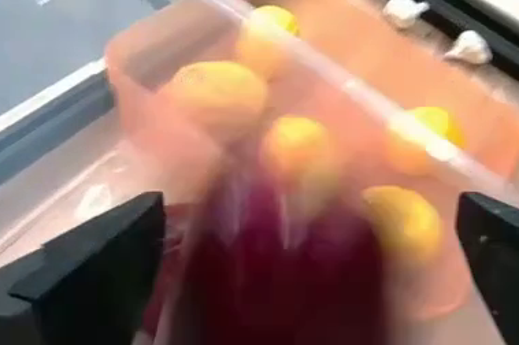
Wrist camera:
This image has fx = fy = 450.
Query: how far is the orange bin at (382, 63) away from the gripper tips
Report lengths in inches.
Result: 11.3in.
